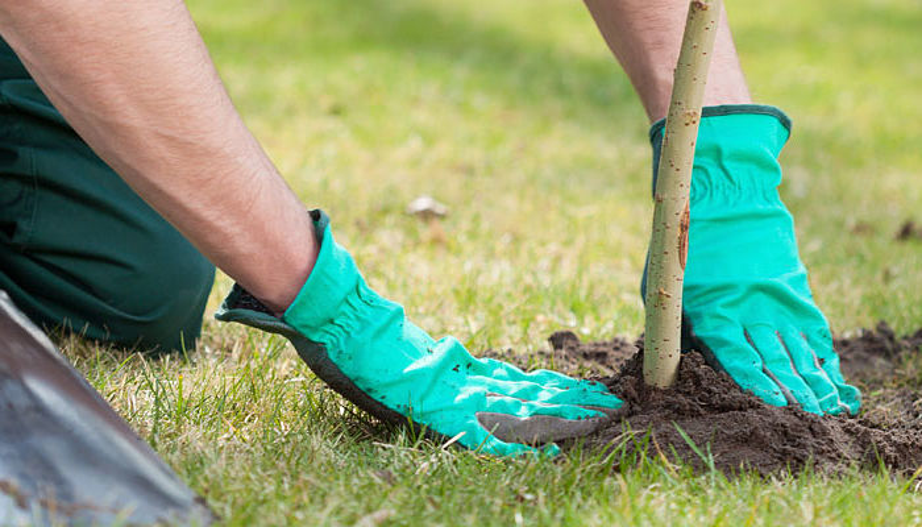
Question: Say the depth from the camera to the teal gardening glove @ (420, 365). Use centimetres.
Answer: Depth: 95.2 centimeters.

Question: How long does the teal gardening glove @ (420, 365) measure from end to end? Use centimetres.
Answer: It measures roughly 25.7 centimeters.

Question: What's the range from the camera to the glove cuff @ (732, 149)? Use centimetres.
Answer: The depth is 101.2 centimeters.

